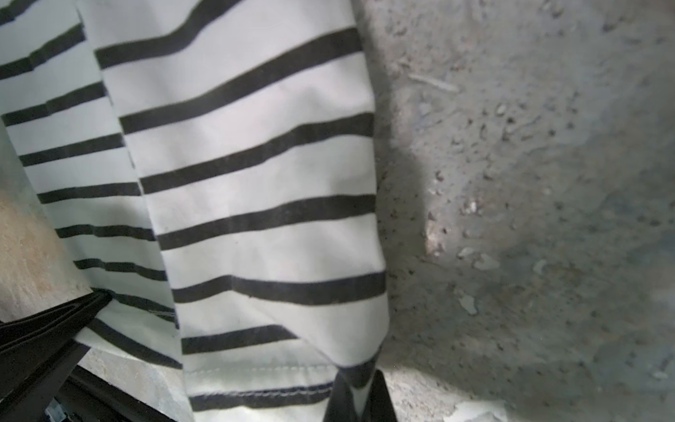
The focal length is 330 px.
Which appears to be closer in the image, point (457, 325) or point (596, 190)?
point (596, 190)

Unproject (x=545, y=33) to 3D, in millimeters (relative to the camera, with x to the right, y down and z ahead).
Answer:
(40, -32, 59)

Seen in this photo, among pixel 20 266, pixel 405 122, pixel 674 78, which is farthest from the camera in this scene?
pixel 20 266

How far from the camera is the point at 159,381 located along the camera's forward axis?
0.21m

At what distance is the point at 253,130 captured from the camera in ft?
0.28

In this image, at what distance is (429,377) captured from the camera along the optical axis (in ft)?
0.33

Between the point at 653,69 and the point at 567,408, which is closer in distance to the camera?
the point at 653,69

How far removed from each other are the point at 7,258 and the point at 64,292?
8.4 cm

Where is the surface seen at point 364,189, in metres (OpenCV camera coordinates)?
(0.007, -0.005, 0.085)

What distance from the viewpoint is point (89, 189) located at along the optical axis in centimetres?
14.7

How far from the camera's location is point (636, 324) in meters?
0.07

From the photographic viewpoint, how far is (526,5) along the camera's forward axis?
0.194ft

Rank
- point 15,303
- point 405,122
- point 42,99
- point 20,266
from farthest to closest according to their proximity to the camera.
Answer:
point 15,303
point 20,266
point 42,99
point 405,122

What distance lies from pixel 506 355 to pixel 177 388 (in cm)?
18.5

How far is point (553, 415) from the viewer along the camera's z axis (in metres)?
0.09

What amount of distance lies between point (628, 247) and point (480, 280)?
1.22 inches

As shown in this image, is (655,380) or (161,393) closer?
(655,380)

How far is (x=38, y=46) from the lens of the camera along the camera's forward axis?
0.13 meters

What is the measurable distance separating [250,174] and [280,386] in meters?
0.07

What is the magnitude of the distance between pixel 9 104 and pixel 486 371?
0.22 m

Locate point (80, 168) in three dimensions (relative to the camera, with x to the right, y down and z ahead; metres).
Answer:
(-0.107, -0.017, 0.144)

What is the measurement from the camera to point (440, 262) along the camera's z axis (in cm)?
8.6

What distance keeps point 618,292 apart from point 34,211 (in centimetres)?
28.8
